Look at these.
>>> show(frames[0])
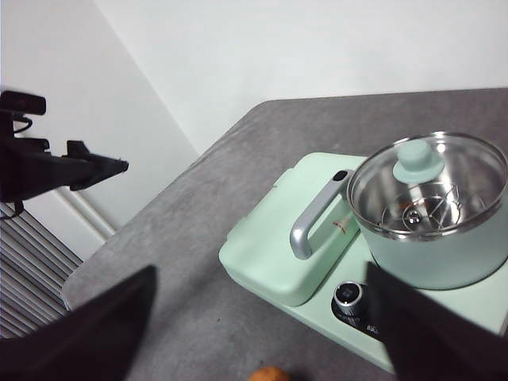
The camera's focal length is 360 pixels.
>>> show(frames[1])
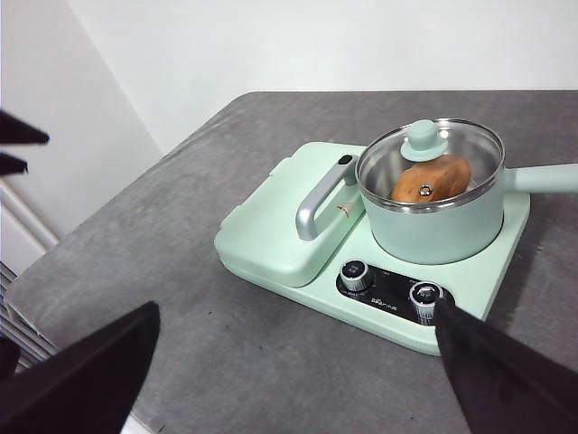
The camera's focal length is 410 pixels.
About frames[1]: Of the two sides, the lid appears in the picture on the right.
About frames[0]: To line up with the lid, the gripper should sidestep right.
